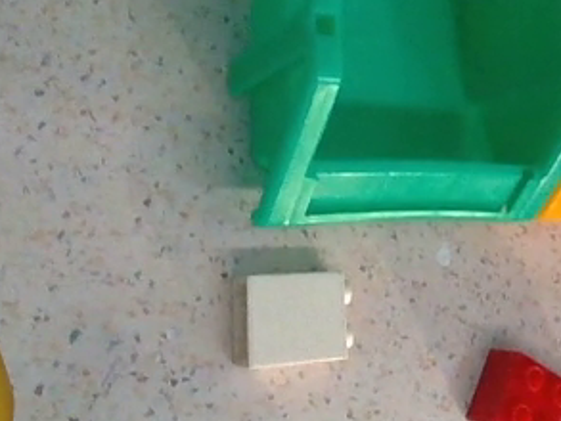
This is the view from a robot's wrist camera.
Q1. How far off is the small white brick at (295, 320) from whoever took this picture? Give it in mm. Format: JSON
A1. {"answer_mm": 274}

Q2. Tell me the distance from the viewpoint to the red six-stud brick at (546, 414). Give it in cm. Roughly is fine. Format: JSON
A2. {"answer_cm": 31}

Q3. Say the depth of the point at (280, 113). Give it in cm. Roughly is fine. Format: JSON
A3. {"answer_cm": 25}

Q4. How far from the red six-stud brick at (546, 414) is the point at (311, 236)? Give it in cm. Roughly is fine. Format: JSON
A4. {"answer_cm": 12}

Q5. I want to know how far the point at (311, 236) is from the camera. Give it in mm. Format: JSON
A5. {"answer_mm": 296}

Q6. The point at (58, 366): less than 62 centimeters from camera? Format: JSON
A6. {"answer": true}

